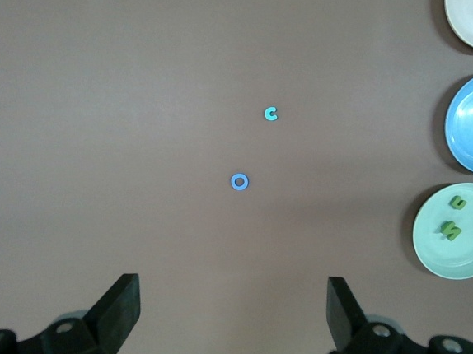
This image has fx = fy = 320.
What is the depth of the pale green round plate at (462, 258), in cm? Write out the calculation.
Physical size ≈ 19.7 cm
Opposite edges: (462, 183), (462, 278)
Size in pixels = 278 - 183 = 95 px
Distance = focal length * physical size / size in pixels = 320 * 19.7 / 95 = 66.4 cm
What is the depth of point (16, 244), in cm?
62.7
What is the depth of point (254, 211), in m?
0.634
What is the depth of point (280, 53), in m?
0.596
